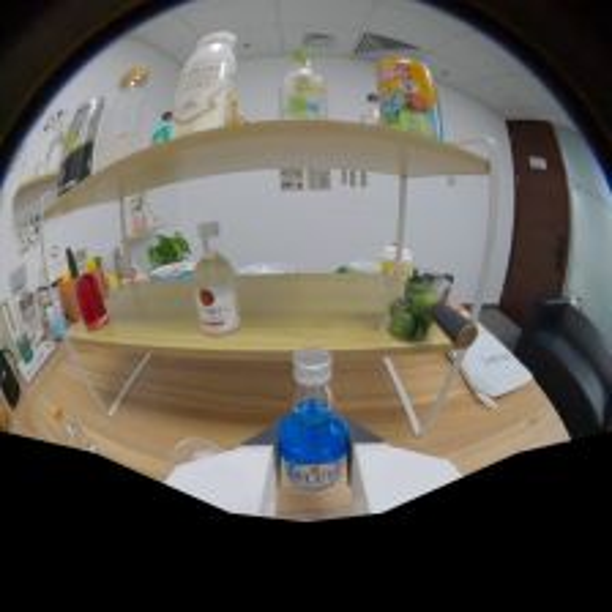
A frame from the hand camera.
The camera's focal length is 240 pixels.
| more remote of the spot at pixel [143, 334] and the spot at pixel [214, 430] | the spot at pixel [214, 430] |
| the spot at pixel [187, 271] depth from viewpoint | 23 in |
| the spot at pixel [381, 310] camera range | 10 in |
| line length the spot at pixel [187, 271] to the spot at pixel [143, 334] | 17 in |
